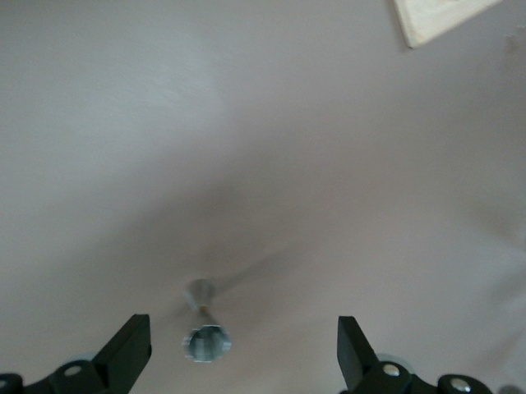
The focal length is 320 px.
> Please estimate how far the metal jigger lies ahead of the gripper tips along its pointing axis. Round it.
18 cm
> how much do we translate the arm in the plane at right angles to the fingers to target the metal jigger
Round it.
6 cm left, 12 cm down
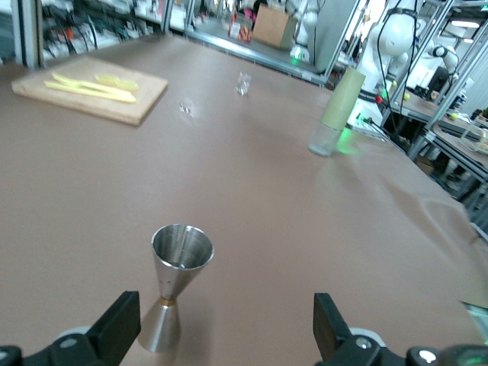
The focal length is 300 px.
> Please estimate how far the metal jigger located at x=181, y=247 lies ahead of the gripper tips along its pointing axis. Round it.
8 cm
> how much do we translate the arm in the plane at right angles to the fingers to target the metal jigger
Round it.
4 cm left, 0 cm up
